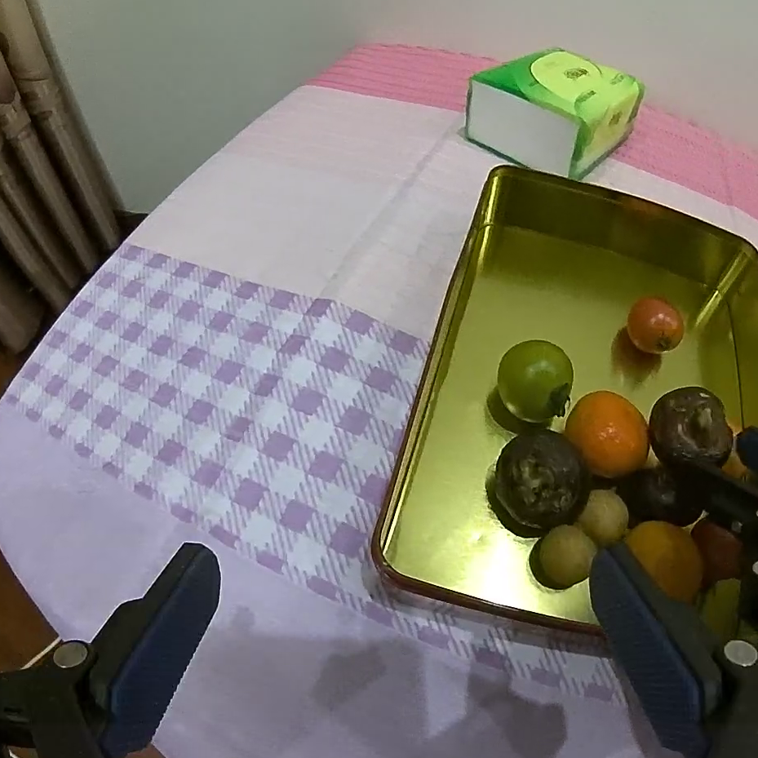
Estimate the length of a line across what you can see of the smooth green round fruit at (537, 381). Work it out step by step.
Actual size ≈ 3.4 cm
Edges: (497, 381), (572, 381)
Size in pixels = 572 - 497 = 75 px
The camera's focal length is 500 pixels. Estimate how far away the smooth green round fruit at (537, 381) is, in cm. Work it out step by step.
Distance = focal length * actual size / size in pixels = 500 * 3.4 / 75 = 22.7 cm
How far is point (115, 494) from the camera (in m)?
0.218
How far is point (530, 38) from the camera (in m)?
0.414
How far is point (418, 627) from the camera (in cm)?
19.4
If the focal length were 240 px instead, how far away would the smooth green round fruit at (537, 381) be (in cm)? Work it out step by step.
Distance = focal length * actual size / size in pixels = 240 * 3.4 / 75 = 10.9 cm
